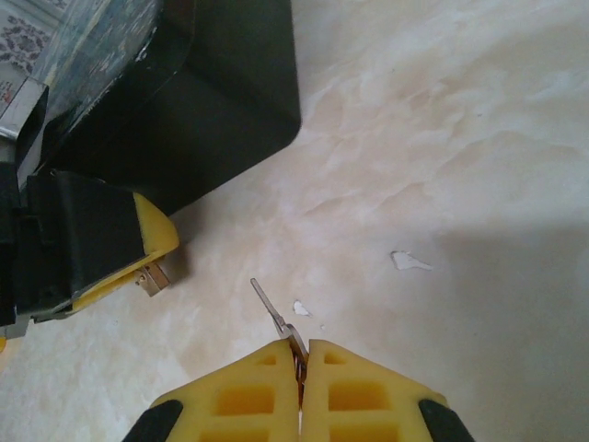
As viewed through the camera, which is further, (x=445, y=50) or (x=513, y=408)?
(x=445, y=50)

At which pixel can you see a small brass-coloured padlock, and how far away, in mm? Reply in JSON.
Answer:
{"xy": [155, 276], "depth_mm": 208}

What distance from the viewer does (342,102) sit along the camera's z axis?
0.178 meters

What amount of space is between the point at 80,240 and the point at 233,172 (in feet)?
0.292

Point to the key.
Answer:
[269, 307]

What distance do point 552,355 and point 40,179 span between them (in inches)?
8.07

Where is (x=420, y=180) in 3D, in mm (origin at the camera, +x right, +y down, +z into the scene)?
(48, -17, 139)

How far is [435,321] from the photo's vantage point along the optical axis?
0.121 metres

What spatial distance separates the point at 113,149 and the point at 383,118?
0.421ft

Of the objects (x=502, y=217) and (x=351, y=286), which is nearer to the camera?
(x=502, y=217)

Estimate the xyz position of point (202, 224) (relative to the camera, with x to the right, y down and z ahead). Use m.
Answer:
(-0.058, 0.000, 0.230)

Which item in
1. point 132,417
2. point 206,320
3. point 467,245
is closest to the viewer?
point 467,245

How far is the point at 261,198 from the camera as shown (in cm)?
19.8

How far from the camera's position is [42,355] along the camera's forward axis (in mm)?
352

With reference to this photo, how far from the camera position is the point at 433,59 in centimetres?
14.9

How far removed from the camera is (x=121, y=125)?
162mm

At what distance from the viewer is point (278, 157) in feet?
0.651

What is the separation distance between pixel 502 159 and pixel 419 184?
2.9cm

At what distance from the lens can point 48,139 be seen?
0.187 metres
